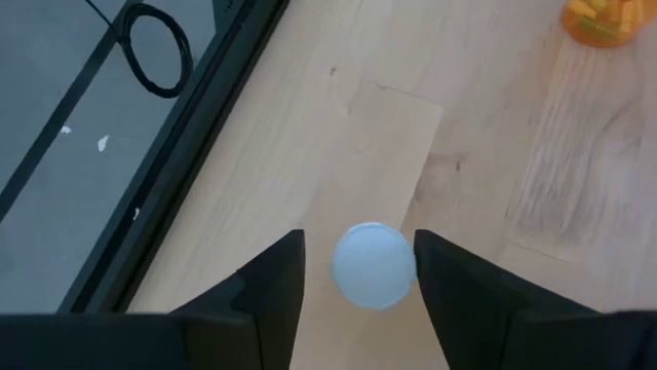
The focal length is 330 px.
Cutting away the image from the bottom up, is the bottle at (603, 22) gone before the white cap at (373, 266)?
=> no
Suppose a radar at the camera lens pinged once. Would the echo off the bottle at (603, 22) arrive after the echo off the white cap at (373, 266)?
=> yes
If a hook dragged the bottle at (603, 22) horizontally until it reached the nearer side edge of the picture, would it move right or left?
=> right
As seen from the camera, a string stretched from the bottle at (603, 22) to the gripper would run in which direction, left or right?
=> left
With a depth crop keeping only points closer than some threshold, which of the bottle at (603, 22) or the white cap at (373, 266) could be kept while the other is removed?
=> the white cap
